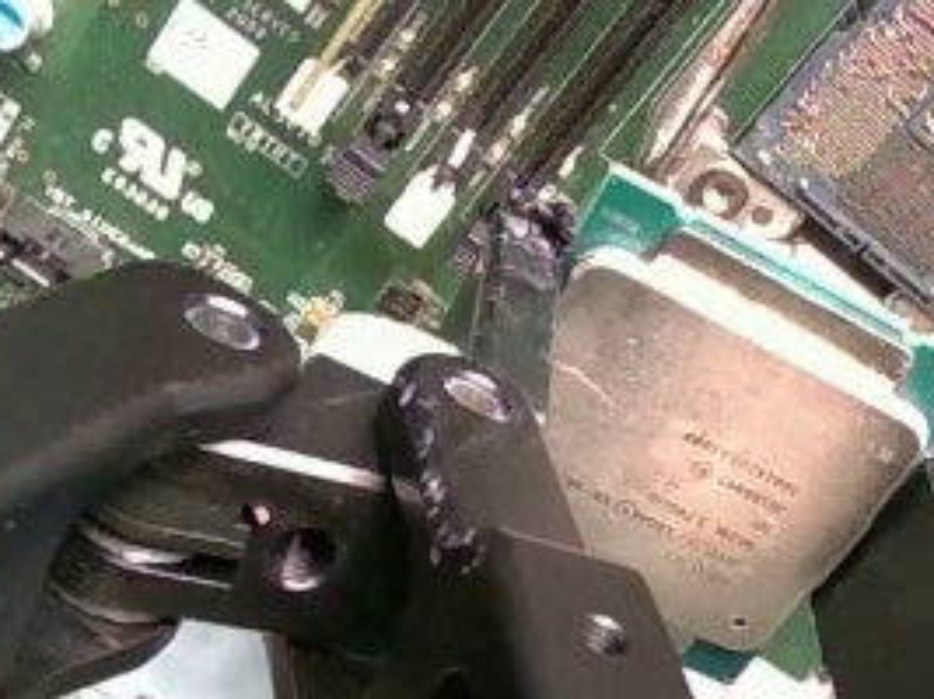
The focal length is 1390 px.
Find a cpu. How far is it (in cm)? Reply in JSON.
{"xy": [715, 407], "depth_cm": 14.6}
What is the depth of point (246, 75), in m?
0.205
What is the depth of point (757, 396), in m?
0.145
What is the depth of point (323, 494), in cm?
11.1
